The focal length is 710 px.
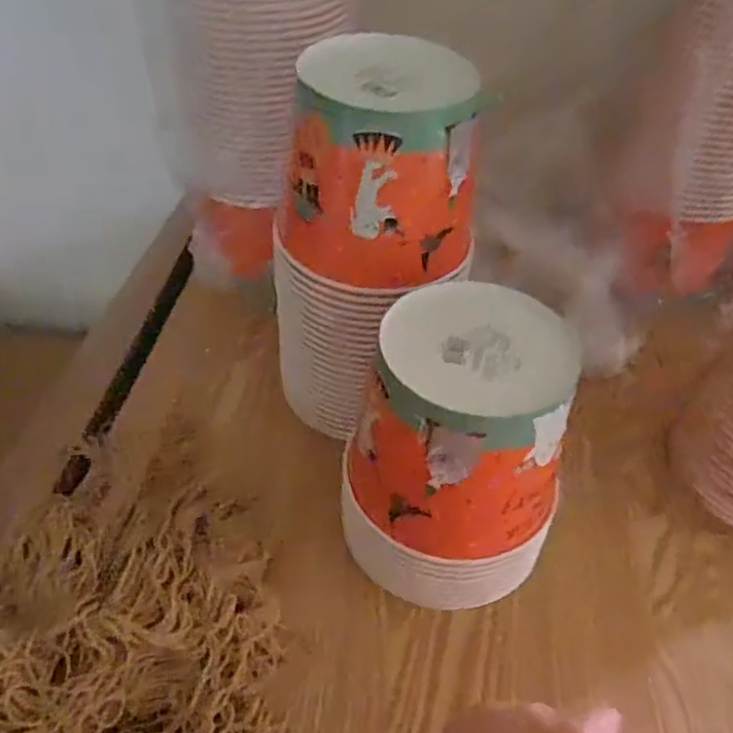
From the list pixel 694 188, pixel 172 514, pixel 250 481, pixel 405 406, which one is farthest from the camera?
pixel 694 188

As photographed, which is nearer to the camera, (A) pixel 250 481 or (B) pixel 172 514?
(B) pixel 172 514

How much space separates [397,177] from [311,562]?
0.291 m

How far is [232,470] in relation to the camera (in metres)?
0.596

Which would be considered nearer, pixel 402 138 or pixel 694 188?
pixel 402 138

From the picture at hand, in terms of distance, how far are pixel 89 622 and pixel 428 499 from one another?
8.81 inches

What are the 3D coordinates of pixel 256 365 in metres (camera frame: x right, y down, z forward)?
(-0.106, 0.000, 0.686)

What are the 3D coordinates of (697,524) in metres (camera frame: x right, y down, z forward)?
(0.280, 0.134, 0.598)

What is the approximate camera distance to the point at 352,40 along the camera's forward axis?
18.63 inches

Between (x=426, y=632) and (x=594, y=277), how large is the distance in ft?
1.394

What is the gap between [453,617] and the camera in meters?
0.522

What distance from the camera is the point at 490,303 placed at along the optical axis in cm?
49.3

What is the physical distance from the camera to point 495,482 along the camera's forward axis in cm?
44.7

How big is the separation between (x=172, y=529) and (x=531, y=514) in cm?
26.0

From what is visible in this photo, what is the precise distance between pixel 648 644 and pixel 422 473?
0.247m

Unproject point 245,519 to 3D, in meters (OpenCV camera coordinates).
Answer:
(-0.095, 0.121, 0.559)

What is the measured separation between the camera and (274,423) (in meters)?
0.639

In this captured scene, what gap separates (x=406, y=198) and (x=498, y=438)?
0.584 feet

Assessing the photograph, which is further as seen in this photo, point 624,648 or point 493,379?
point 624,648

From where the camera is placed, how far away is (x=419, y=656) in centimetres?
50.2

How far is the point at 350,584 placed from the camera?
0.535 meters

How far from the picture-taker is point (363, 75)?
470 mm

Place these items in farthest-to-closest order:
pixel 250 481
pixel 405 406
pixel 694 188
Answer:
pixel 694 188, pixel 250 481, pixel 405 406
